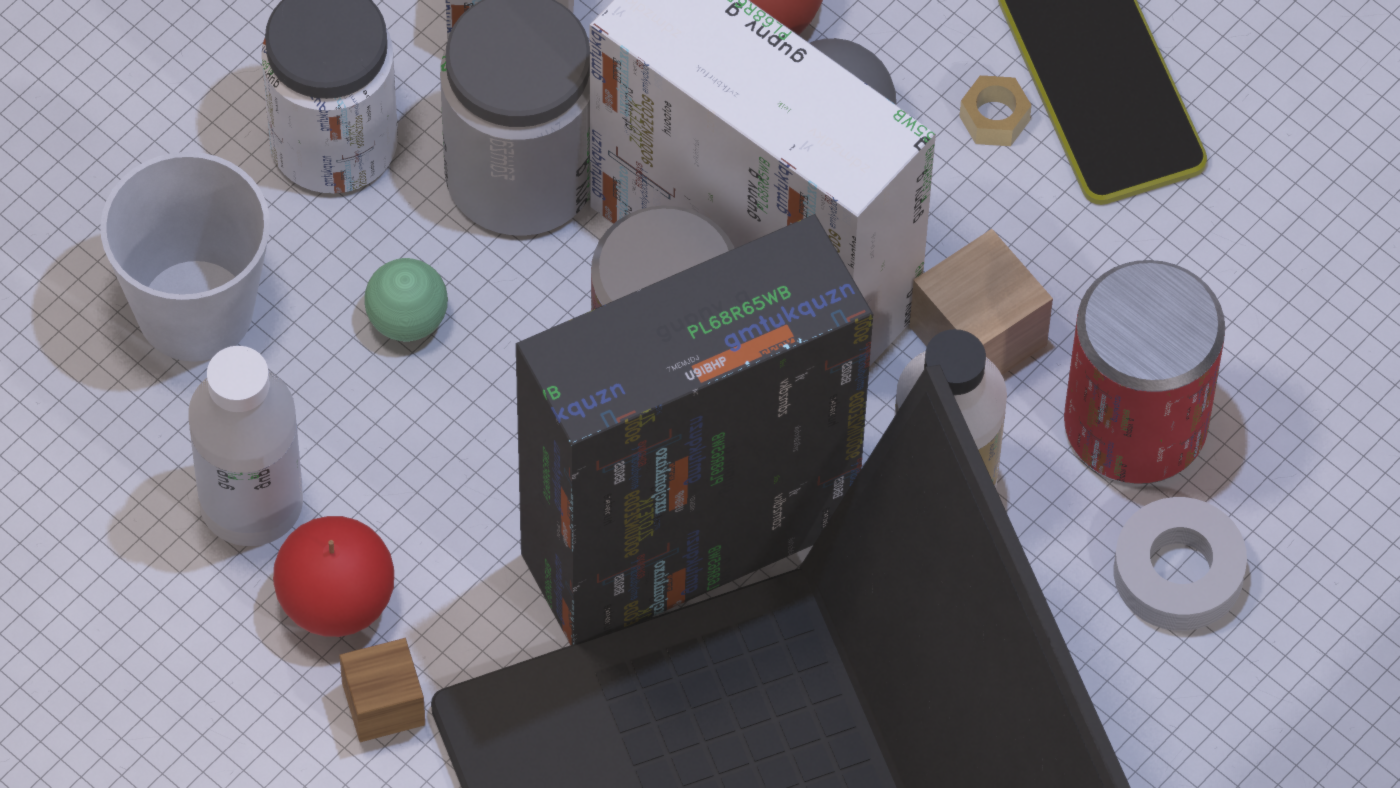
Determine whether the block near x=984, y=301 is positioned at a distance of less than 8 m from the camera. (Y/N)
=> Y
The nut near x=1000, y=94: more than 7 m from the lens or not? (Y/N)
=> N
In this image, is the box near x=758, y=140 over 2 m away from the camera? (Y/N)
=> Y
The block near x=984, y=301 is how far from the nut near x=1000, y=94? [m]
=> 0.15
the depth at the spot at pixel x=382, y=218? [m]
=> 3.39
